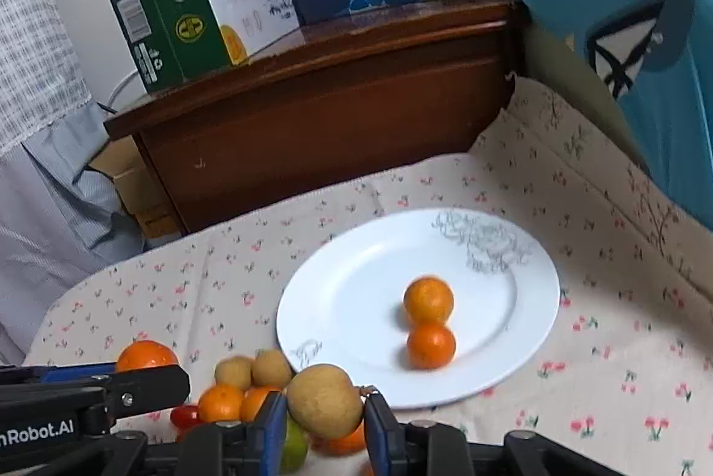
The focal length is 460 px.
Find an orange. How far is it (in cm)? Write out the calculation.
Location: (429, 300)
Edges: (403, 301), (453, 299)
Size in pixels = √((453 − 403)² + (301 − 299)²) = 50 px
True size ≈ 3.3 cm
Distance = focal length × true size / size in pixels = 460 × 3.3 / 50 = 30.4 cm
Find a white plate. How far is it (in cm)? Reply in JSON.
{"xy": [340, 311], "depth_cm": 34.2}
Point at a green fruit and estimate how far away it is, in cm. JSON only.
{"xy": [299, 455], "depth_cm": 24.4}
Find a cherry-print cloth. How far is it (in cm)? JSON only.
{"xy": [671, 364], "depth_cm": 21.4}
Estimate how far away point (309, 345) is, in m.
0.313
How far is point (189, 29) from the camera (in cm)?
40.6
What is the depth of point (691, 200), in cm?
19.5
